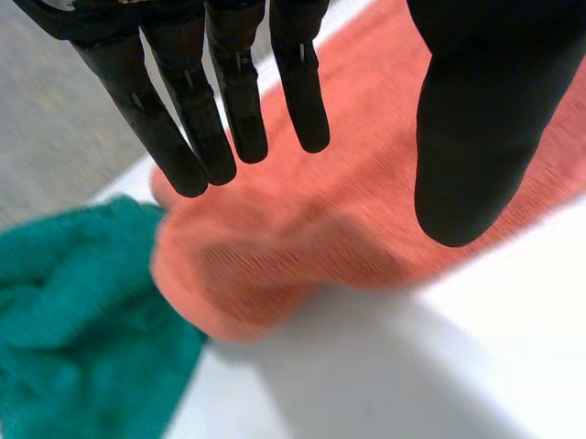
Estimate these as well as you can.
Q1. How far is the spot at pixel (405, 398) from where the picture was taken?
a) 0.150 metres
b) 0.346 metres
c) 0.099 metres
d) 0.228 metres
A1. a

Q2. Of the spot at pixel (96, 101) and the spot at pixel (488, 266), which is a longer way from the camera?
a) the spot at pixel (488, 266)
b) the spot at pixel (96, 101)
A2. b

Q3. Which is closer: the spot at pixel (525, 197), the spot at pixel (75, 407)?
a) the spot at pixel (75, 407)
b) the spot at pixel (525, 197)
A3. b

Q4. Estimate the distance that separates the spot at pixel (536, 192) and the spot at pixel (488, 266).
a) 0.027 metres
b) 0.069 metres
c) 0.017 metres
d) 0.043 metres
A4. d

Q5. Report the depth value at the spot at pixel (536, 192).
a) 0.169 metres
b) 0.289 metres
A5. a

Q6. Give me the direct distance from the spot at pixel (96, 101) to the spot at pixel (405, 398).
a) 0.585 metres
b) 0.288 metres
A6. a

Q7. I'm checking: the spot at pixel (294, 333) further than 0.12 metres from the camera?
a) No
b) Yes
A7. b

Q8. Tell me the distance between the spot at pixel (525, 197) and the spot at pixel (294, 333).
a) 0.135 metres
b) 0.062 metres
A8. a

